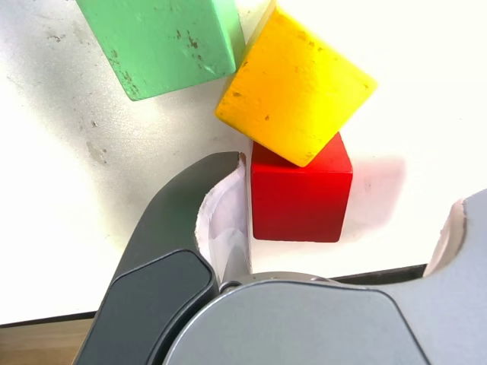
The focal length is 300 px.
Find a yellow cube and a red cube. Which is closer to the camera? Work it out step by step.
Yellow cube: pixel (294, 91), depth: about 9.7 cm
Red cube: pixel (298, 201), depth: about 12.4 cm
Depths: 9.7 < 12.4
Closer to the camera: yellow cube
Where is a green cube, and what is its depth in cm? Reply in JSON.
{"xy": [164, 46], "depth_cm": 9.2}
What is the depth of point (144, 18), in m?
0.087
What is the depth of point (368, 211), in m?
0.177
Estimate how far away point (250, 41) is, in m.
0.106
